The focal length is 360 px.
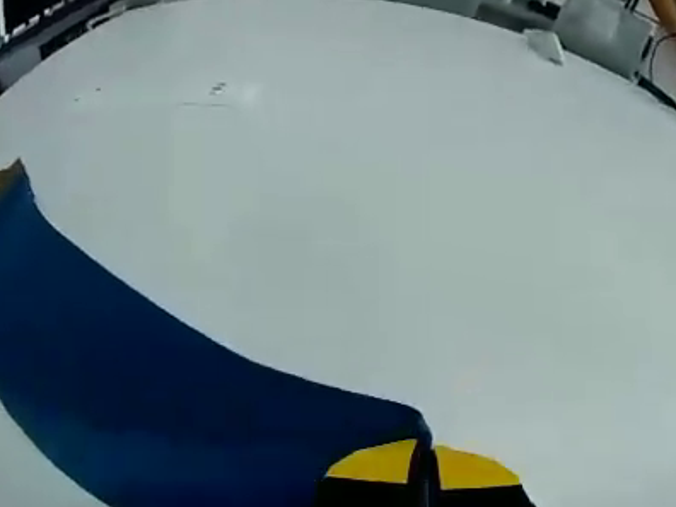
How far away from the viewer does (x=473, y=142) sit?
0.28 metres

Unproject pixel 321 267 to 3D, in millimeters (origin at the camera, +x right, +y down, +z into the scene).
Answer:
(-9, 7, 190)

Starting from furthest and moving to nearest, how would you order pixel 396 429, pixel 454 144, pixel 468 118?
pixel 468 118 → pixel 454 144 → pixel 396 429

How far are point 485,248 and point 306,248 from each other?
4.14 inches

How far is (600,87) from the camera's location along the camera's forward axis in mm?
480

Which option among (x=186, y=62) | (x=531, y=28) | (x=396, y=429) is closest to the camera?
(x=396, y=429)

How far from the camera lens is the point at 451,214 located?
220 mm

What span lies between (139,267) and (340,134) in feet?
0.57

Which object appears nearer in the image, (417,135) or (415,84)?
(417,135)

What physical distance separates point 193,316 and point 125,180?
0.466ft

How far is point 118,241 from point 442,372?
20.4 centimetres

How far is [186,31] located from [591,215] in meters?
0.64

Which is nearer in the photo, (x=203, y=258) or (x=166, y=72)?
(x=203, y=258)

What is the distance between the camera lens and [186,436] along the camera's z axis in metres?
0.12

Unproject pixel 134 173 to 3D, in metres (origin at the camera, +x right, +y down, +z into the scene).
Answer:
(-0.160, -0.062, 0.241)

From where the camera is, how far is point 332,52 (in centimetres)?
40.0

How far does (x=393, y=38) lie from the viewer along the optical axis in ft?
1.52

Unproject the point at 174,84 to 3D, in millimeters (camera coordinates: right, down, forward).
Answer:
(-189, -185, 340)

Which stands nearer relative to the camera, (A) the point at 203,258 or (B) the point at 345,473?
(B) the point at 345,473

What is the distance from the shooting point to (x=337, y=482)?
0.262ft

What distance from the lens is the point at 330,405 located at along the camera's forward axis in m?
0.14

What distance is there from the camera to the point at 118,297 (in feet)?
0.56

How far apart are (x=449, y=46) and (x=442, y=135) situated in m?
0.29
